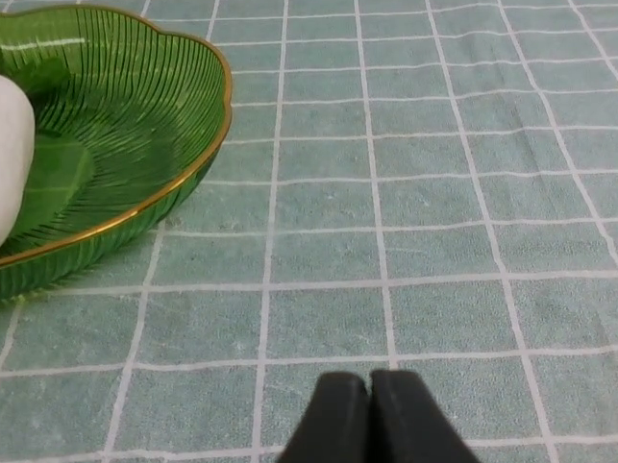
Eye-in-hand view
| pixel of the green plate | column 159, row 129 |
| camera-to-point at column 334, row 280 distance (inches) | 14 |
